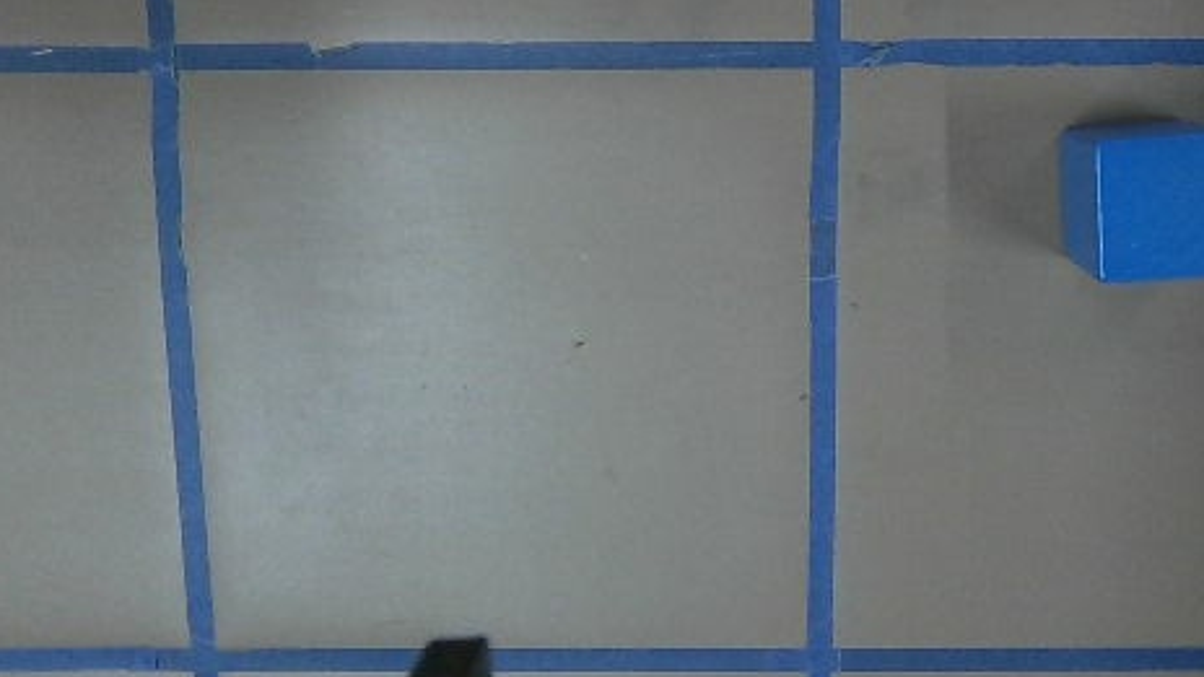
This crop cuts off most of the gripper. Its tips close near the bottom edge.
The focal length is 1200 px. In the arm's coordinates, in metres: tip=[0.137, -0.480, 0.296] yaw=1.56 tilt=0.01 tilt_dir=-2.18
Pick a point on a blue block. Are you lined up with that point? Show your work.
Blue block: at (1153, 190)
Where the gripper would land: (806, 308)
Gap right in the image ≈ 0.117 m
Gap up in the image ≈ 0.046 m
Image right, in the arm's axes = (cos(yaw), sin(yaw)) = (cos(1.56), sin(1.56)) = (0.011, 1.000)
Image up, in the arm's axes = (-sin(yaw), cos(yaw)) = (-1.000, 0.011)
Move = gap right * image right + gap up * image up = 0.117 * (0.011, 1.000) + 0.046 * (-1.000, 0.011) = (-0.045, 0.118) m
Target = tip + move = (0.137, -0.480) + (-0.045, 0.118) = (0.092, -0.362) m
Length of the move = sqrt((-0.045)^2 + 0.118^2) = 0.126 m
Lined up (within 0.02 m)? 0.126 >= 0.02, so no
